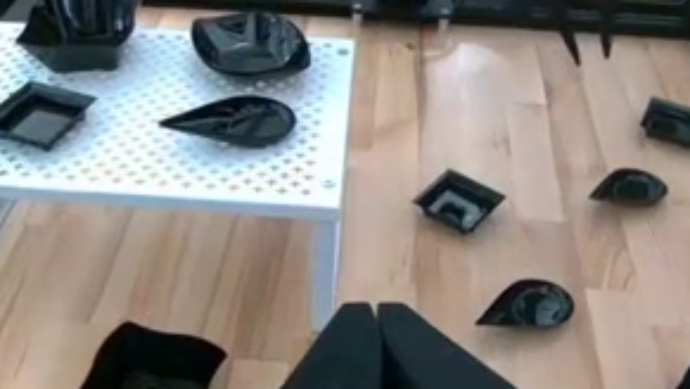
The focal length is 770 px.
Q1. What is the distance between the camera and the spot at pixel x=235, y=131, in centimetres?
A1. 53.6

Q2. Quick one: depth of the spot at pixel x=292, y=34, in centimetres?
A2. 61.9

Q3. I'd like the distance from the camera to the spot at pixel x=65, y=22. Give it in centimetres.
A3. 60.4

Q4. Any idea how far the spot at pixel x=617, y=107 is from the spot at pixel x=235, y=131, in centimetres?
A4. 49.2

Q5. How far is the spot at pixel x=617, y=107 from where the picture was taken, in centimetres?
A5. 85.2

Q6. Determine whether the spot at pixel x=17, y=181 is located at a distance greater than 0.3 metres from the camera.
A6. yep

